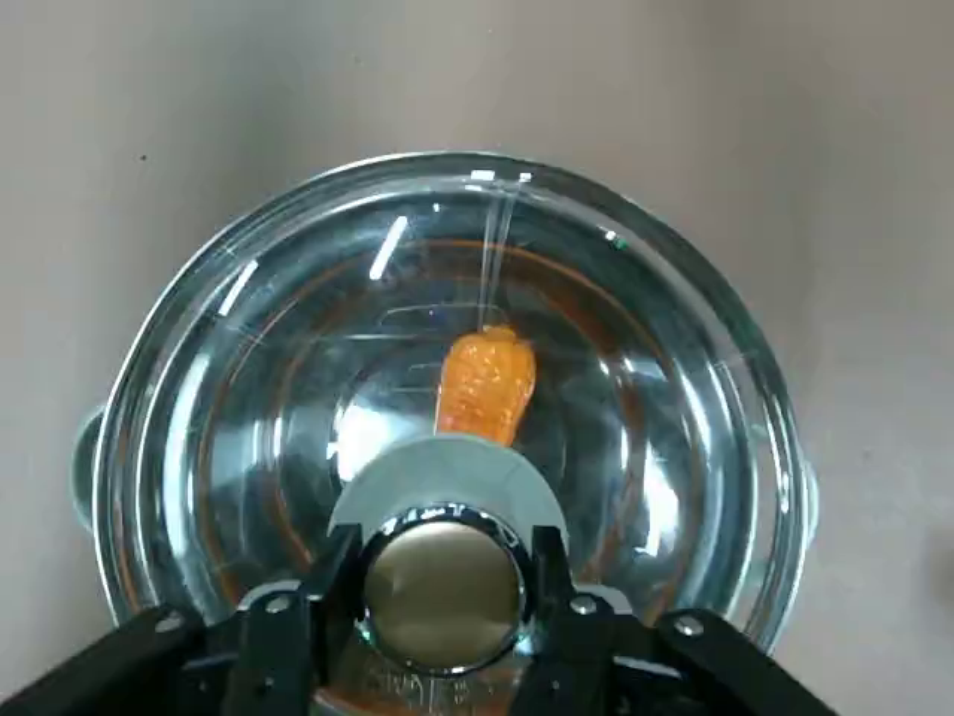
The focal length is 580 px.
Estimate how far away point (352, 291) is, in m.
0.25
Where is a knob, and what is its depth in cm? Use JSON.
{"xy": [441, 586], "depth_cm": 13.6}
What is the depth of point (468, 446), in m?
0.17
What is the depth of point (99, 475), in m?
0.20
